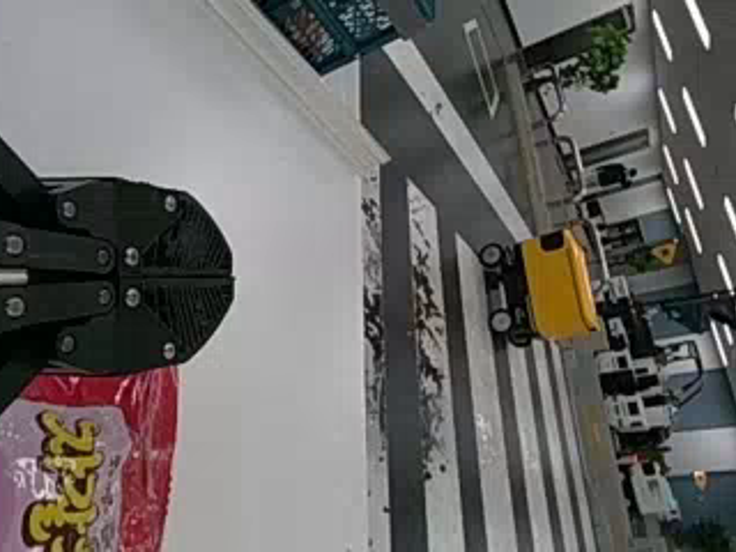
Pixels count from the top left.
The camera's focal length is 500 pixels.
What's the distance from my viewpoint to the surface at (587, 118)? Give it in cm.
1057.9
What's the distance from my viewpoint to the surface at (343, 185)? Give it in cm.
58.5
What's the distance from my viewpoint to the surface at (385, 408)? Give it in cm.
205.1
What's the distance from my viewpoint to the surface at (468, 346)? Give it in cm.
312.6
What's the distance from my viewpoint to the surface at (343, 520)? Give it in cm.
43.9
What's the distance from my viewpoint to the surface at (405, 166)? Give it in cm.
292.9
